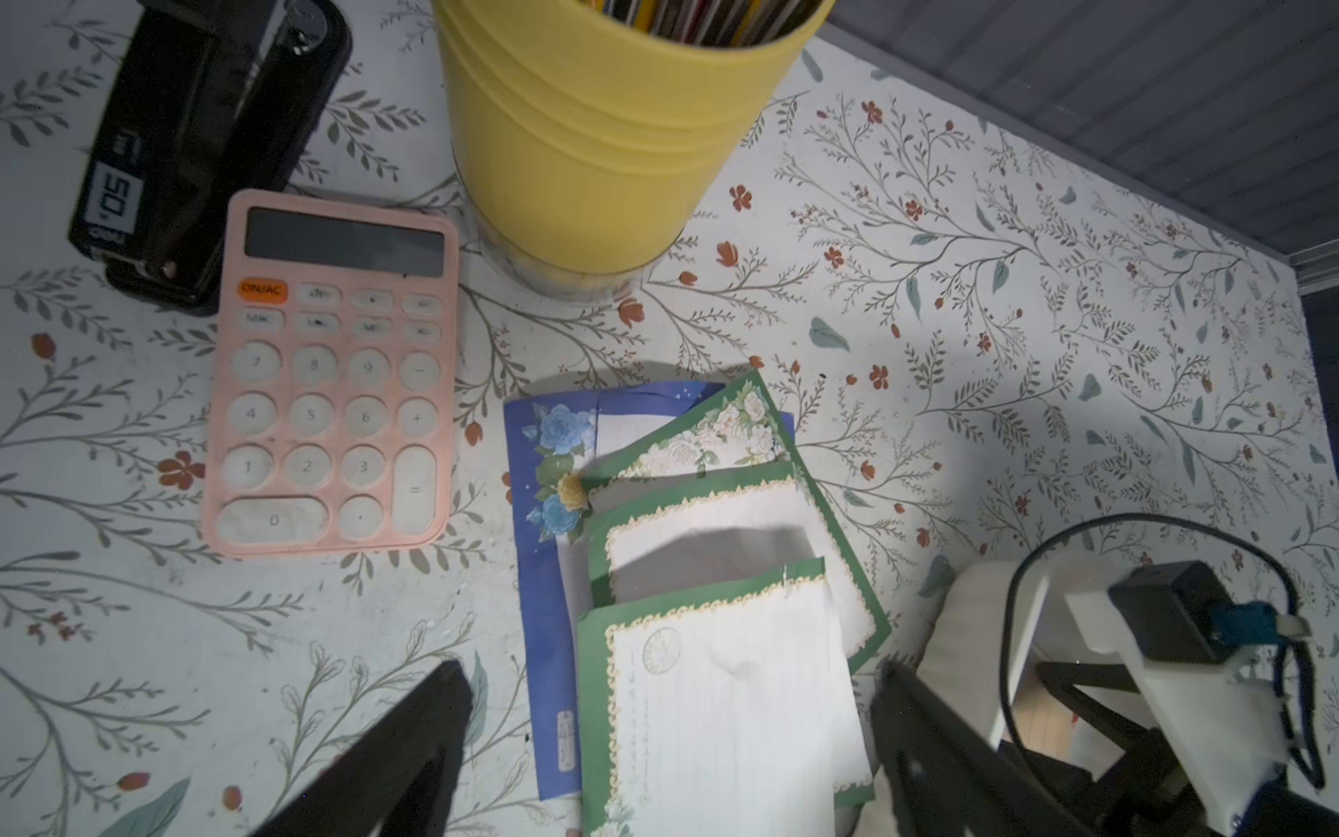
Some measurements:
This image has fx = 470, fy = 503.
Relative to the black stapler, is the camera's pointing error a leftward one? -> no
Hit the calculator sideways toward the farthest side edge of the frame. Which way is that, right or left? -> right
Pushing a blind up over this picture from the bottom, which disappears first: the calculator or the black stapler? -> the calculator
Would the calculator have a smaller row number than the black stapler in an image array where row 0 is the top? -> no
